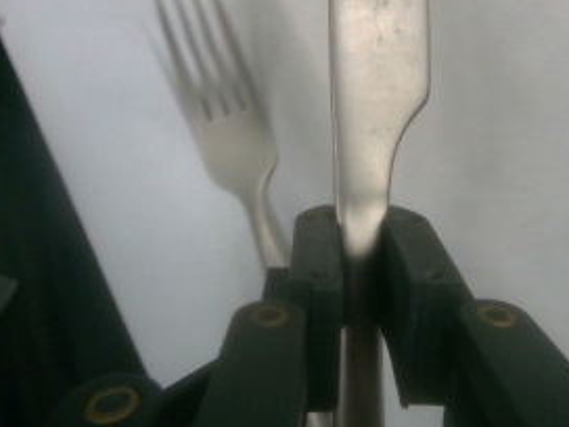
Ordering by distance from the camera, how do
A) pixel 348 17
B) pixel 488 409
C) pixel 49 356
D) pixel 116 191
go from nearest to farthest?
pixel 488 409 → pixel 348 17 → pixel 116 191 → pixel 49 356

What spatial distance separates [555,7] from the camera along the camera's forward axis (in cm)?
15.4

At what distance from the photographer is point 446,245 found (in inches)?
5.69

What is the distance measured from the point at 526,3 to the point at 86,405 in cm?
17.6

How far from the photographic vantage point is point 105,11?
16.1 cm

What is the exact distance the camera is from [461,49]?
153 mm

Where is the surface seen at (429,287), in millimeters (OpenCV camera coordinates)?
(23, 12, 70)

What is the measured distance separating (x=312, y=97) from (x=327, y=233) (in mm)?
74

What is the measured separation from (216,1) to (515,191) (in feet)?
0.398

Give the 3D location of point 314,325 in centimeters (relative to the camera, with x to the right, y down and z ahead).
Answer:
(0.5, 1.8, 7.3)

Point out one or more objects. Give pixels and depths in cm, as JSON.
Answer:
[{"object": "table knife", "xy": [375, 76], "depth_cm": 9.1}, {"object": "metal fork", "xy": [224, 118], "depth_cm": 15.3}]

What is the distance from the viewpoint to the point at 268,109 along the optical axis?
15.3 cm

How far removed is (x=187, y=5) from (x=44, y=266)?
12.8cm

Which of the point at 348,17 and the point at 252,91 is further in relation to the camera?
the point at 252,91

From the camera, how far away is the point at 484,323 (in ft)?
0.211

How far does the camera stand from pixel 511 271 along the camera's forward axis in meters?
0.142

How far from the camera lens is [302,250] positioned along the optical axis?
8.6 centimetres

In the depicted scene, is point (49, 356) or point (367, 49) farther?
point (49, 356)
